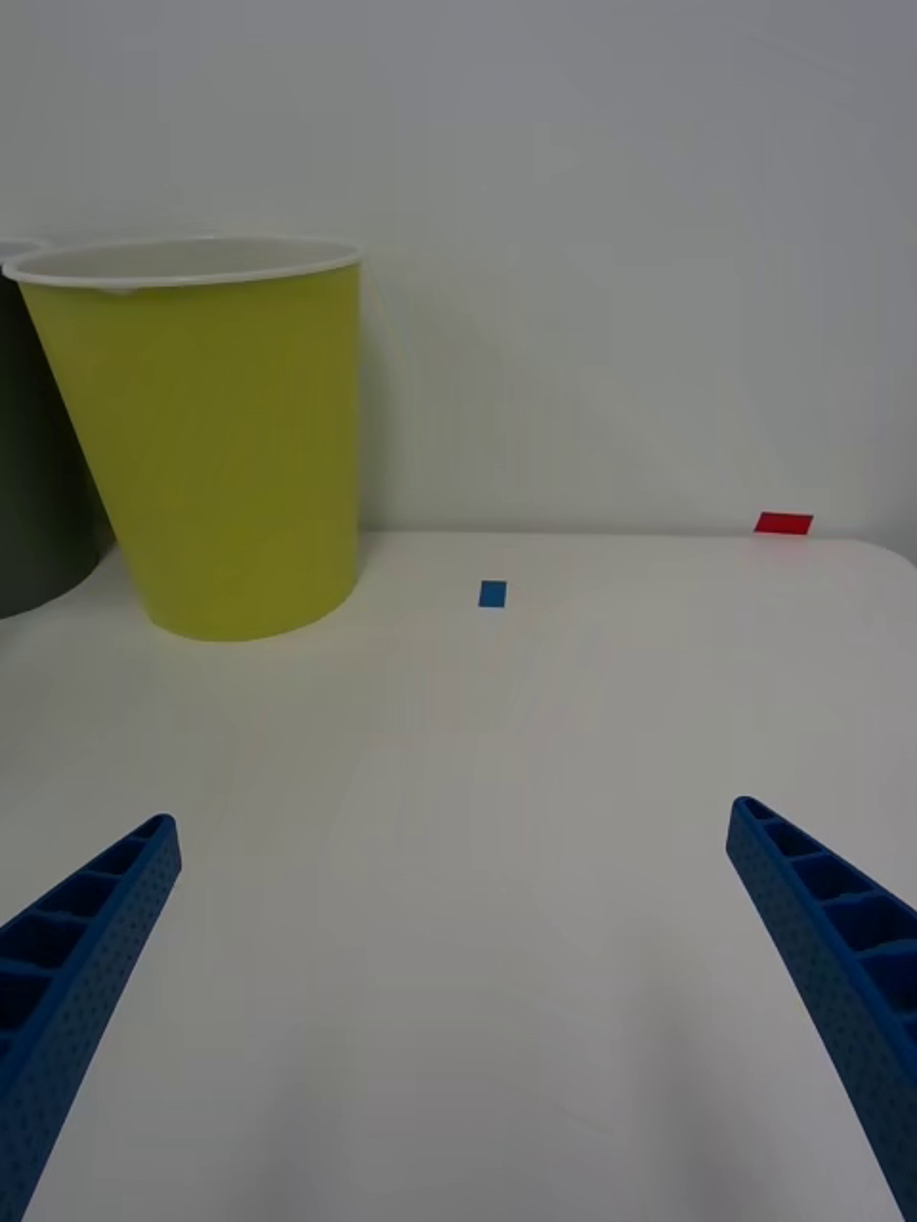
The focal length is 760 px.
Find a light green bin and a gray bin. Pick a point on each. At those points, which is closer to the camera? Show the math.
Light green bin: pixel (232, 447), depth ≈ 42.5 cm
Gray bin: pixel (42, 487), depth ≈ 52.3 cm
Comparison: 42.5 < 52.3
Answer: light green bin
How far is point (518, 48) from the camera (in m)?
0.441
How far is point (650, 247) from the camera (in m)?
0.494
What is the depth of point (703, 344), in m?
0.527
